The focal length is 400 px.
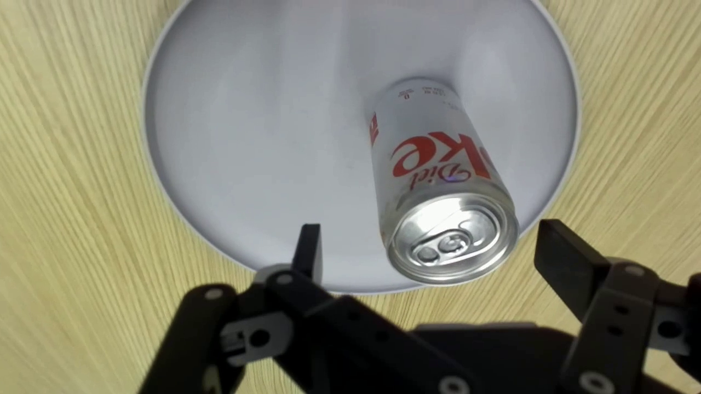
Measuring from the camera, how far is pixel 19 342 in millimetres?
437

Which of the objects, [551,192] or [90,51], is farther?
[551,192]

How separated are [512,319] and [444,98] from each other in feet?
0.914

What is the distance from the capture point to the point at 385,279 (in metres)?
0.340

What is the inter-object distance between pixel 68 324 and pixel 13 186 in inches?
7.53

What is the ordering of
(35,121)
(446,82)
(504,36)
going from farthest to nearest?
(35,121) > (446,82) > (504,36)

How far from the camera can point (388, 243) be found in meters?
0.164

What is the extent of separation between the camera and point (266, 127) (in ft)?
0.822

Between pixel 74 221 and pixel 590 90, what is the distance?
0.375 metres

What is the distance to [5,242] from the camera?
329 millimetres

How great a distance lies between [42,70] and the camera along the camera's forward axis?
23.1cm

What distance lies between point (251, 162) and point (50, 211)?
171 millimetres

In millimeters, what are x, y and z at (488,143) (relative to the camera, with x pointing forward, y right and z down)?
(255, 85, -31)

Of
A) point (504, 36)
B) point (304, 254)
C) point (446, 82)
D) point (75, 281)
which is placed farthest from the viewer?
point (75, 281)

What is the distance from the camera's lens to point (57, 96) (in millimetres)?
242

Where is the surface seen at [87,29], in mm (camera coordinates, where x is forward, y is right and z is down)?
(216, -144, -88)

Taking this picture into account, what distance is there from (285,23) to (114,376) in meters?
0.491

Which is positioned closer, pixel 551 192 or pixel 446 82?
pixel 446 82

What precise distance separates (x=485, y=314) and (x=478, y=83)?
251 millimetres

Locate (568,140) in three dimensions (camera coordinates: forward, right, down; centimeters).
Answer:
(24.3, 13.0, -3.2)

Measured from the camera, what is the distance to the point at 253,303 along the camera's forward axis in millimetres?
107

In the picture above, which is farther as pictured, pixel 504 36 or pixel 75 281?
pixel 75 281

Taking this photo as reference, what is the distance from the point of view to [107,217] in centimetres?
30.9
